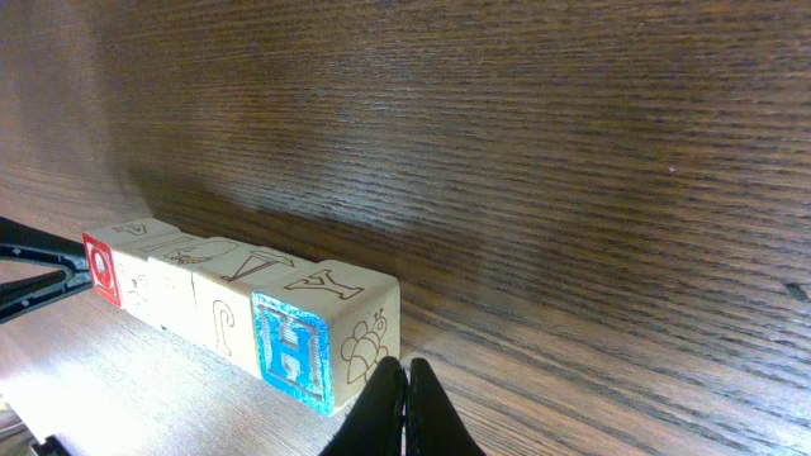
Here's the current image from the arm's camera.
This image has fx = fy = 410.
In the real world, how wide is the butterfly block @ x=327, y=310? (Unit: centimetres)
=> Looks like 4.2 cm.
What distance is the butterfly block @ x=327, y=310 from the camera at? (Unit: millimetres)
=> Depth: 105 mm.
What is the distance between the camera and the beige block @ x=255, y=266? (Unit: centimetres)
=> Around 13.6 cm.
